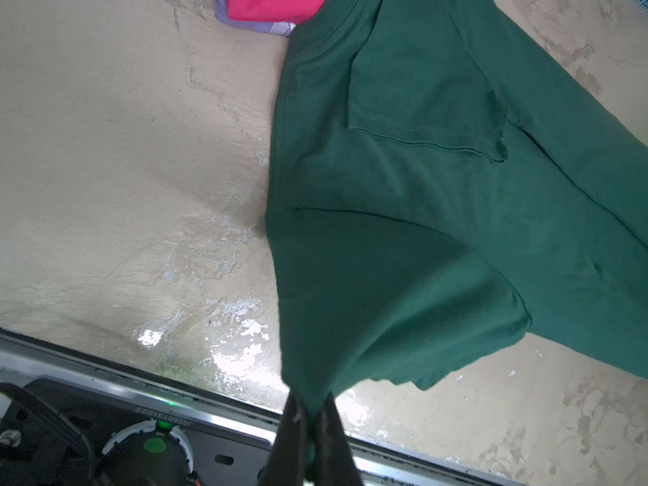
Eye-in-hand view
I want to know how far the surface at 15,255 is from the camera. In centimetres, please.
around 18.6 cm
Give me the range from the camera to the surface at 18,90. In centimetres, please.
around 18.8 cm
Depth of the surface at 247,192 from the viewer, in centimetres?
around 24.3 cm
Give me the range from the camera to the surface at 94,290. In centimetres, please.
around 20.2 cm
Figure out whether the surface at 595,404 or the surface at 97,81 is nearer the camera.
the surface at 97,81
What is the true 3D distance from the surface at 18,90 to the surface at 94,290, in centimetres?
around 15.1 cm
